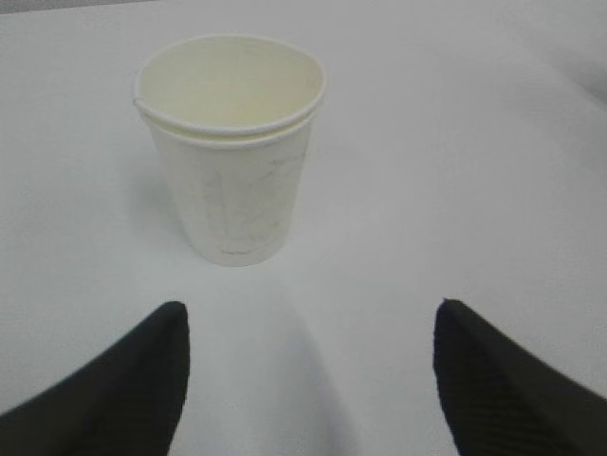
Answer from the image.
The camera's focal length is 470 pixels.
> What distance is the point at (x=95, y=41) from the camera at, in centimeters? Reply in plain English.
Looking through the camera, the point at (x=95, y=41) is about 37cm away.
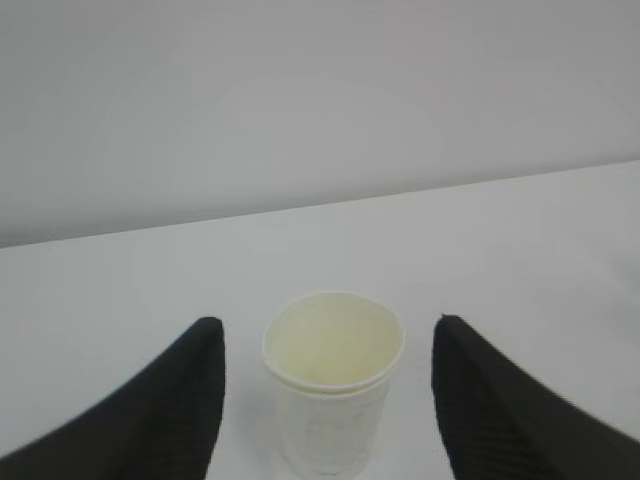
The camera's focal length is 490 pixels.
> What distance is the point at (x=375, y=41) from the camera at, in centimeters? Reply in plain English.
Looking through the camera, the point at (x=375, y=41) is about 48cm away.
